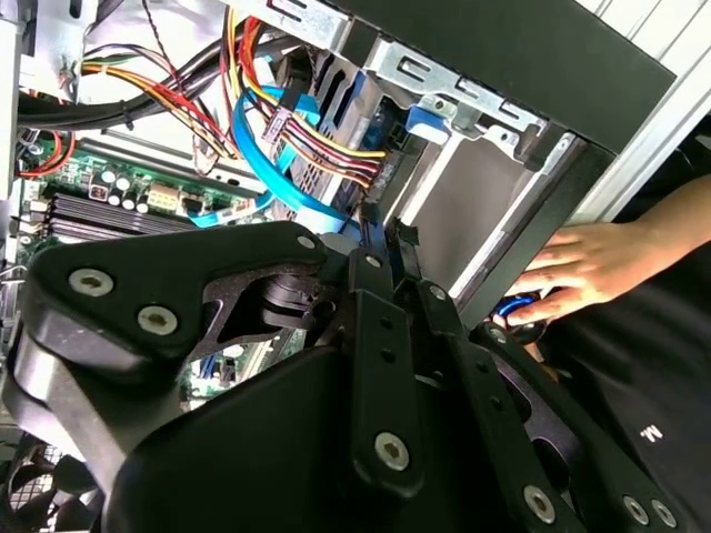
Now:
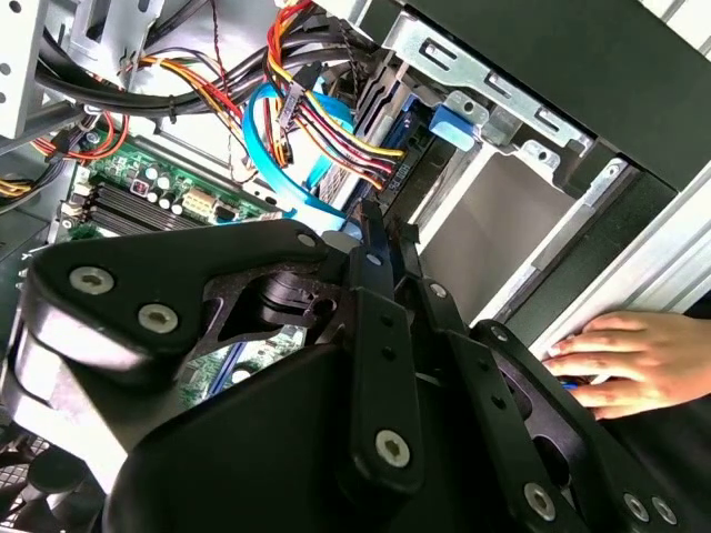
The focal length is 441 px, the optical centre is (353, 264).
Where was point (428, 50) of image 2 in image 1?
[404, 67]
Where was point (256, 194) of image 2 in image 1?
[217, 179]
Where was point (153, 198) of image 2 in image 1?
[116, 201]
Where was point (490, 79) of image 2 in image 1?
[460, 84]
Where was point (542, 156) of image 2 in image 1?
[504, 136]
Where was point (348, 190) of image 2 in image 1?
[334, 188]
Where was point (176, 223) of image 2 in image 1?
[143, 221]
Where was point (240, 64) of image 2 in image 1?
[190, 61]
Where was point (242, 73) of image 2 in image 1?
[194, 70]
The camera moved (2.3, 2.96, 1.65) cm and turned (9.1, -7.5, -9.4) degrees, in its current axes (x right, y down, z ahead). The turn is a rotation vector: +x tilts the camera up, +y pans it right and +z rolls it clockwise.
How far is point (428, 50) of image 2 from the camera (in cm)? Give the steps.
In image 1: (404, 67)
Lens distortion: small
Without the rotation = (404, 67) rotated by (-9.1, 7.5, 9.4) degrees = (485, 157)
Disparity in y = 157 - 50 = 107 px
Pixels from centre = 157 - 264 = -107 px
Depth = (focal length * move down - pixels from centre * move ahead) / disparity = (441 * 2.96 - (-107) * 1.65) / 107 = (1305.36 - (-176.55)) / 107 = 1481.91 / 107 = 13.8 cm
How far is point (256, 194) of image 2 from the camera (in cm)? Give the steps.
In image 1: (217, 179)
Lens distortion: small
Without the rotation = (217, 179) rotated by (-9.1, 7.5, 9.4) degrees = (289, 236)
Disparity in y = 236 - 194 = 42 px
Pixels from centre = 236 - 264 = -28 px
Depth = (focal length * move down - pixels from centre * move ahead) / disparity = (441 * 2.96 - (-28) * 1.65) / 42 = (1305.36 - (-46.2)) / 42 = 1351.56 / 42 = 32.2 cm
